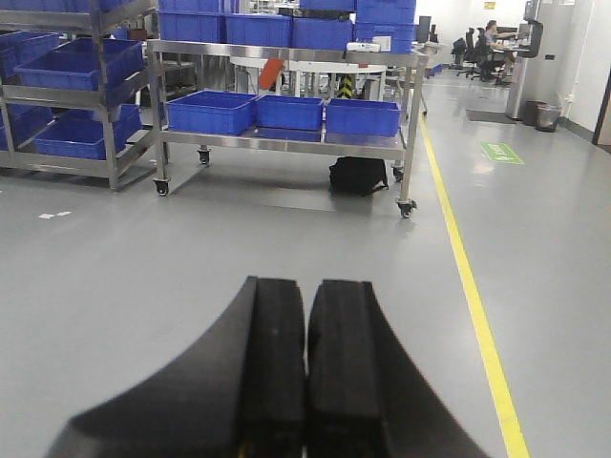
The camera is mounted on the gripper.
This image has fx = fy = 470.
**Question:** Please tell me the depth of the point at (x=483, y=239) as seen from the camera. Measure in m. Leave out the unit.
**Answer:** 2.353

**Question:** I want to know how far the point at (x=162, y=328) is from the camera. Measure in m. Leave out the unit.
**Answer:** 1.580

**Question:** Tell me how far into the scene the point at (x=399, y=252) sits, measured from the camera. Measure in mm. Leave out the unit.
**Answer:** 2180

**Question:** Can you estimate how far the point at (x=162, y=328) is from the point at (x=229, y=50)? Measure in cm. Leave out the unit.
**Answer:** 147.3

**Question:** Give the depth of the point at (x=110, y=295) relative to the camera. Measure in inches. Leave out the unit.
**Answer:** 69.2

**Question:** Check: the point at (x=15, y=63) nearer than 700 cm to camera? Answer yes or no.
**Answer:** yes

